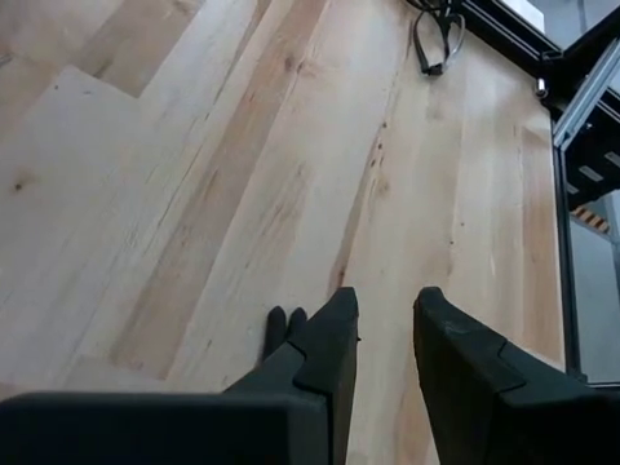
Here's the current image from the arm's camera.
Which of these two is further from the camera: the spot at pixel column 541, row 242, the spot at pixel column 270, row 176? -> the spot at pixel column 541, row 242
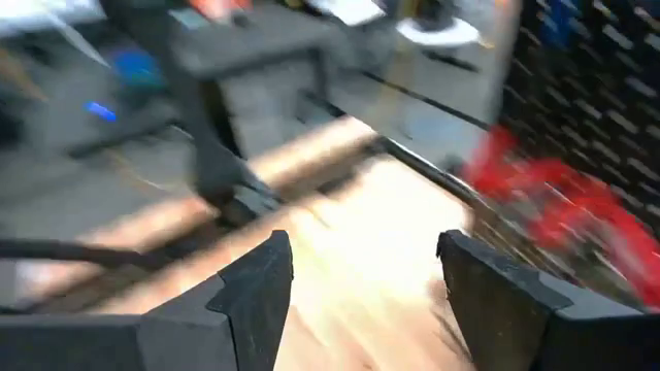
Which of these two is further from the camera: the spot at pixel column 473, row 75, the spot at pixel column 19, row 279? -> the spot at pixel column 473, row 75
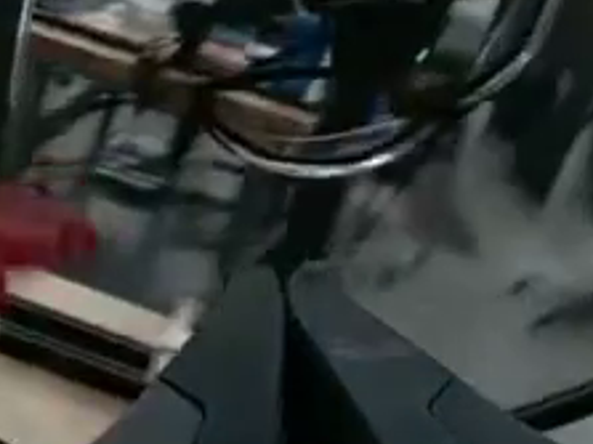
Which of these two is further from the camera: the spot at pixel column 152, row 245, the spot at pixel column 144, row 402? -> the spot at pixel column 152, row 245
